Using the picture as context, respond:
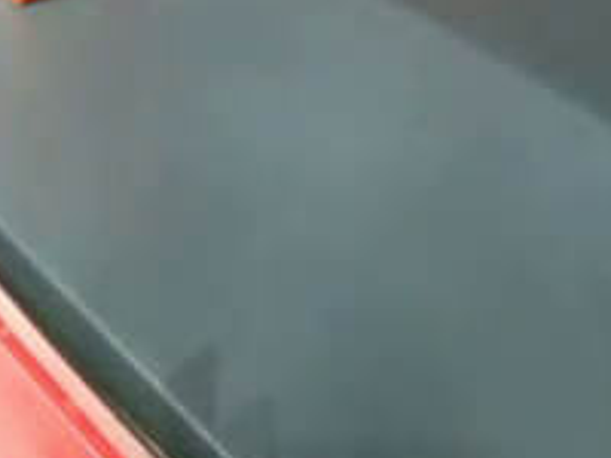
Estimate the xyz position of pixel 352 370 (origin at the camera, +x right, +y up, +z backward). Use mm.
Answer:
(11, -32, -235)

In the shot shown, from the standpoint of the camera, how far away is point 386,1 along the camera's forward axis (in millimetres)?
322

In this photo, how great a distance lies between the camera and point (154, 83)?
0.295 metres

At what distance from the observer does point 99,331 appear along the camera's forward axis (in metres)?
0.241

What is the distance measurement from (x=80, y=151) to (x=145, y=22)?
58 mm

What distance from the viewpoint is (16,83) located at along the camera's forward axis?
294 millimetres

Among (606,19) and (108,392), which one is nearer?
(108,392)

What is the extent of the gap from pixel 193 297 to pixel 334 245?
0.038 m

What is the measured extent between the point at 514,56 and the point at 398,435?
133mm

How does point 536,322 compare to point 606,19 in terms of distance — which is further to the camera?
point 606,19

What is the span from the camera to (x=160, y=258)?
254 mm

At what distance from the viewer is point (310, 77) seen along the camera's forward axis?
29.8cm

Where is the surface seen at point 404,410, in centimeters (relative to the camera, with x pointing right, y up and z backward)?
(2.2, -4.0, -22.9)

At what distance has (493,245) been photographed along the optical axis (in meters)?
0.259

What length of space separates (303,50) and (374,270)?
0.279 ft

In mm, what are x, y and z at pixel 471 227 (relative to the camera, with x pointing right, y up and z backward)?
(43, 1, -262)

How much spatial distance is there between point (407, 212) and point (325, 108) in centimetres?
4.4

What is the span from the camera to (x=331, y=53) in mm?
305

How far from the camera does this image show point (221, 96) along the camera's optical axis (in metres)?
0.293

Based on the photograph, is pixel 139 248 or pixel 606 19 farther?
pixel 606 19

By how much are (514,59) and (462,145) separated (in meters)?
0.041
